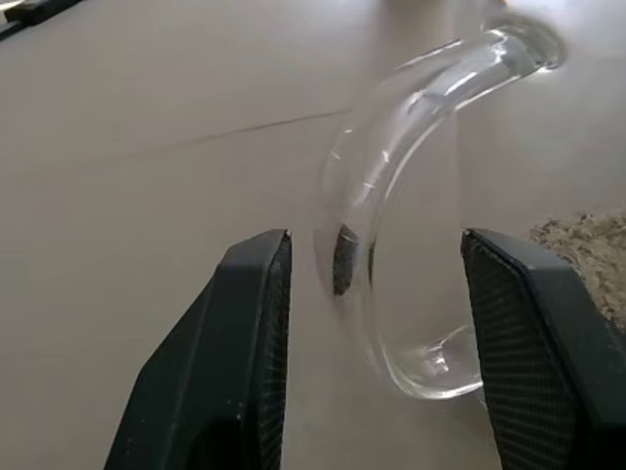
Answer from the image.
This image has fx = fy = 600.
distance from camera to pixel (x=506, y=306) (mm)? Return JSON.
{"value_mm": 81}
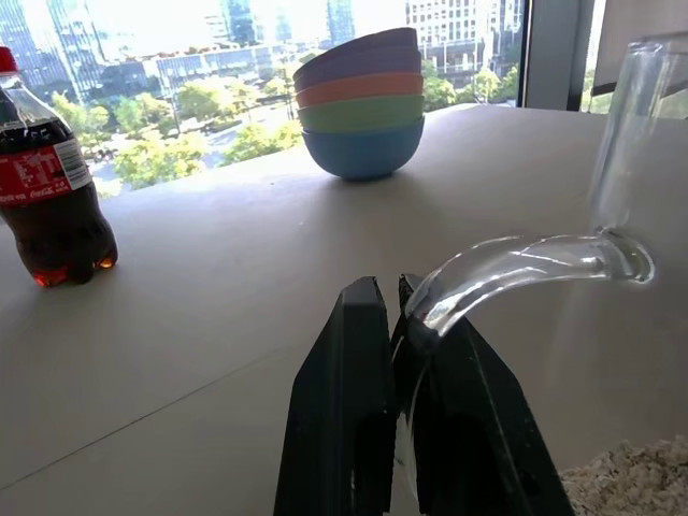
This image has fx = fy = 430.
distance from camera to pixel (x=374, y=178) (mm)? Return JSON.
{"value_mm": 425}
